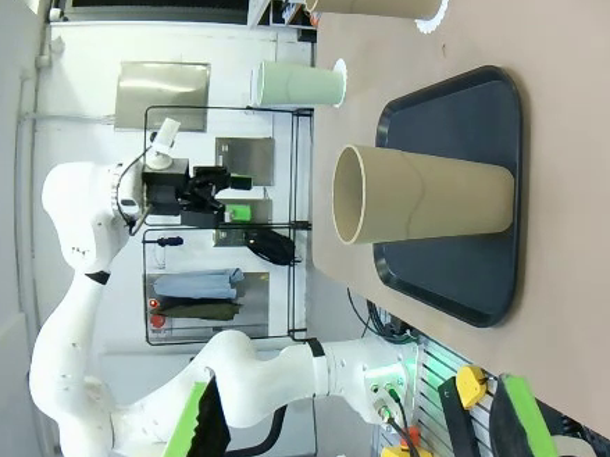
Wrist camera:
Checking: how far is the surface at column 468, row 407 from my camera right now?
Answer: 73.5 cm
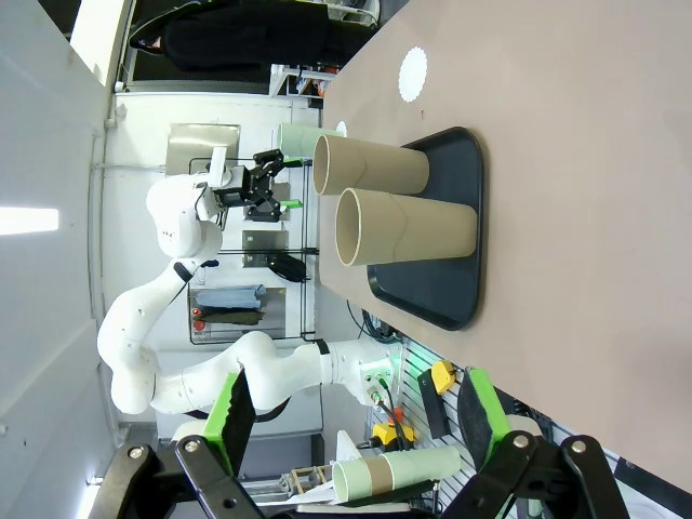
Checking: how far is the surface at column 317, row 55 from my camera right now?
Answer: 221.9 cm
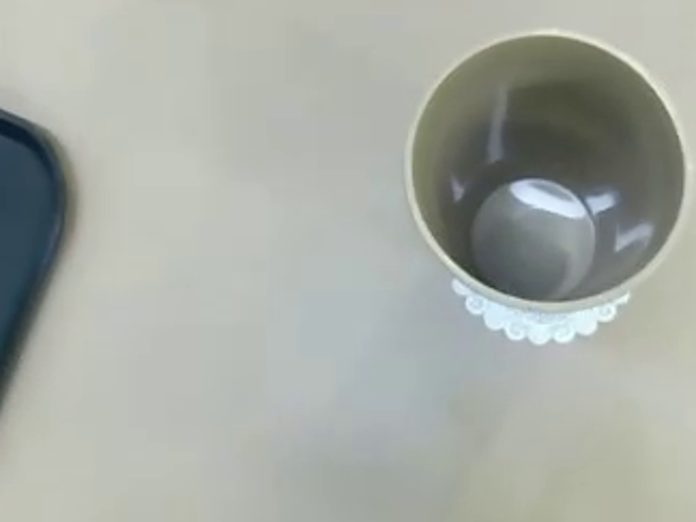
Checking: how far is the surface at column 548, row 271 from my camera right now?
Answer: 37.5 cm
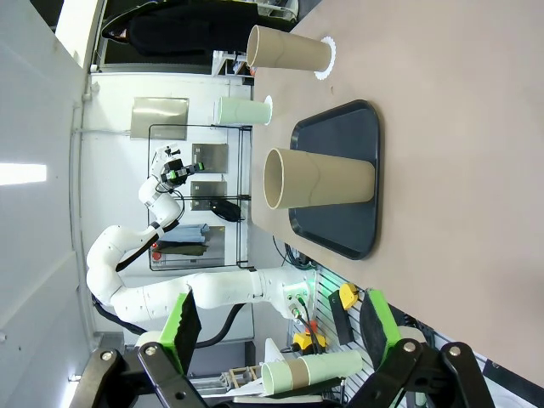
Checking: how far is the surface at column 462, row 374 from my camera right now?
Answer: 7.3 cm
